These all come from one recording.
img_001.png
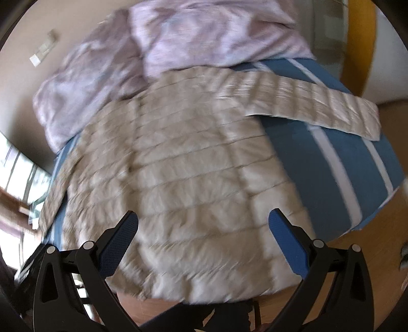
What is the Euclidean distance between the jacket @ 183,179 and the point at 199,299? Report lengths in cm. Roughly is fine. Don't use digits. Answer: eighteen centimetres
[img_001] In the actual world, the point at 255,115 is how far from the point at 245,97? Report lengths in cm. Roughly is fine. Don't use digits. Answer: four centimetres
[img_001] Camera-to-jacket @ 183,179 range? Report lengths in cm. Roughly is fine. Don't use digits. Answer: twenty-four centimetres
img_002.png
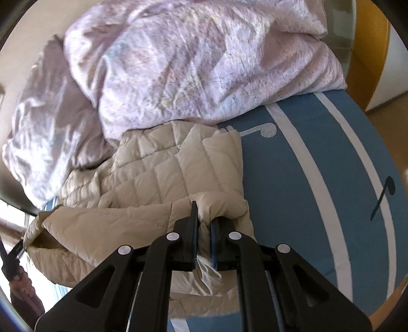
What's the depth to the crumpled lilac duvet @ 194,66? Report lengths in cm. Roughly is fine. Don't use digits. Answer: twenty centimetres
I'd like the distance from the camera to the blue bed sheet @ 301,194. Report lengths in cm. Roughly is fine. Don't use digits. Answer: nineteen centimetres
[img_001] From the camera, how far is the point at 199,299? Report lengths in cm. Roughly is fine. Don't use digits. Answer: fifteen centimetres
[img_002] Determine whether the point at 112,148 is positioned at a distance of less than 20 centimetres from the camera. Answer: no
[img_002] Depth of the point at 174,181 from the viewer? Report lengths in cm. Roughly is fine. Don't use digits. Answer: twenty-two centimetres
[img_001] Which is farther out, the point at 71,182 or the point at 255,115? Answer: the point at 71,182
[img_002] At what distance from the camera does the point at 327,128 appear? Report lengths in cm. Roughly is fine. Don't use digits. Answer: twenty-two centimetres
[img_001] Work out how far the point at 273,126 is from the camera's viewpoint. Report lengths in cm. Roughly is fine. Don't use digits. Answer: twenty-seven centimetres
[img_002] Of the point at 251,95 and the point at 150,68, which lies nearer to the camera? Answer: the point at 150,68
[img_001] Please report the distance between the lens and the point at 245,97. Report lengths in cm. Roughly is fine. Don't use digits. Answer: twenty-eight centimetres
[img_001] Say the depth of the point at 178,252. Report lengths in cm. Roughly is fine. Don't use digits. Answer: nineteen centimetres
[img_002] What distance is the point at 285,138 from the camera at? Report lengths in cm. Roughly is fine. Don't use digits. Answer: twenty-four centimetres
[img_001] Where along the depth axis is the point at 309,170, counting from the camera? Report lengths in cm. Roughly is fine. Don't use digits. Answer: twenty-one centimetres
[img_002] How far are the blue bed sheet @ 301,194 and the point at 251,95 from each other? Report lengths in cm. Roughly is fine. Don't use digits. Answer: eighteen centimetres
